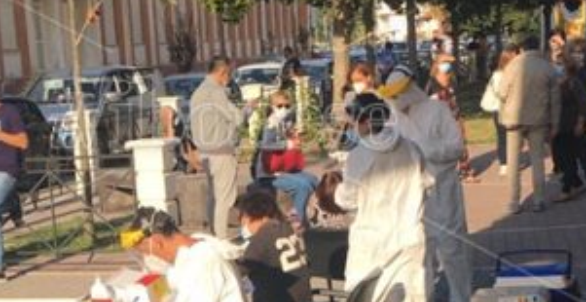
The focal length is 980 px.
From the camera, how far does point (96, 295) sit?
510cm

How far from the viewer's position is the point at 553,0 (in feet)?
103

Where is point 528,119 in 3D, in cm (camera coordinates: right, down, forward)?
(240, -32, 1020)

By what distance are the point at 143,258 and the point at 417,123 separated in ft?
7.03

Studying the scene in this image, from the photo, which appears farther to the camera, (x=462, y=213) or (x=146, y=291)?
(x=462, y=213)

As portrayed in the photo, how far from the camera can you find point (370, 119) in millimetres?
6707

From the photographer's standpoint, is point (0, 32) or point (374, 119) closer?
point (374, 119)

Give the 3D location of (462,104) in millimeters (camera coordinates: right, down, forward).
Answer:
(4557, -1275, 26768)

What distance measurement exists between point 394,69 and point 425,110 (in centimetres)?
36

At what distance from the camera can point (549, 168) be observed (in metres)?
13.7

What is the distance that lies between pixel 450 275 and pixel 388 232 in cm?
133

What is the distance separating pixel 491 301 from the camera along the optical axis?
592cm

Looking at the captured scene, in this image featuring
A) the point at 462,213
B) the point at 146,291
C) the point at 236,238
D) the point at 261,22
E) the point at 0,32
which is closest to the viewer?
the point at 146,291

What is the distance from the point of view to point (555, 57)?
42.4 ft

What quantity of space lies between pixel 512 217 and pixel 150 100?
420 inches

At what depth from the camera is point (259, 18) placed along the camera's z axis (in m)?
54.4

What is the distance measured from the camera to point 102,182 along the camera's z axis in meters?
10.3

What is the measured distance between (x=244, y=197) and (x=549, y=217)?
214 inches

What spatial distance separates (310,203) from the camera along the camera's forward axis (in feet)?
32.7

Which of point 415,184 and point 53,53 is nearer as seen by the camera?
point 415,184

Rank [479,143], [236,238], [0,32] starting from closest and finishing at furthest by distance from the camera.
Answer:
[236,238], [479,143], [0,32]

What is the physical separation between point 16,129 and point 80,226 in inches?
86.3

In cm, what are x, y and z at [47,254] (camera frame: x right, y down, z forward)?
(-245, 103, 964)
